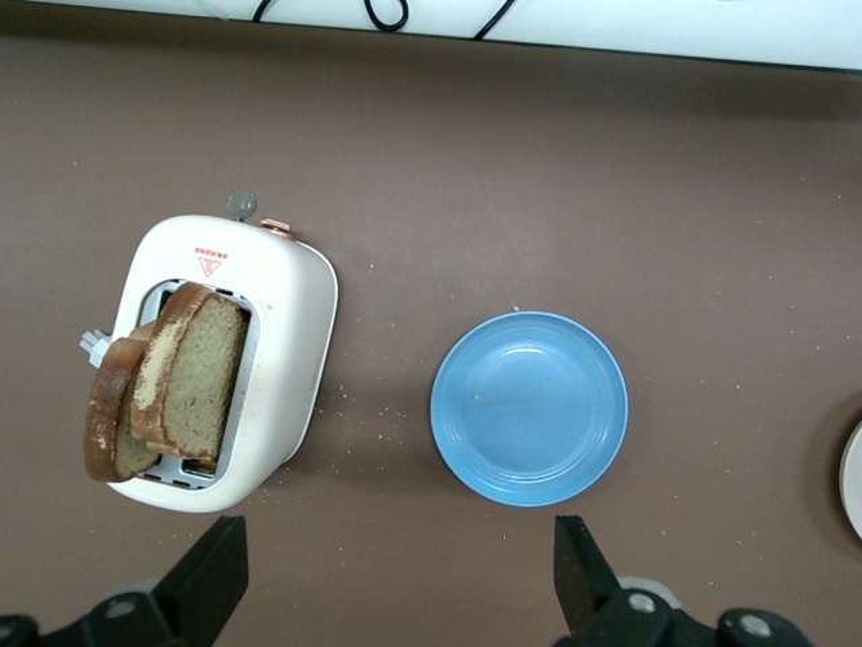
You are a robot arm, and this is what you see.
If the white toaster slid straight toward the gripper, which way would it move across this image, left or right?
Answer: right
For a narrow frame that holds only half the photo, right or left, which half should go in so the white toaster is excluded?
Answer: right
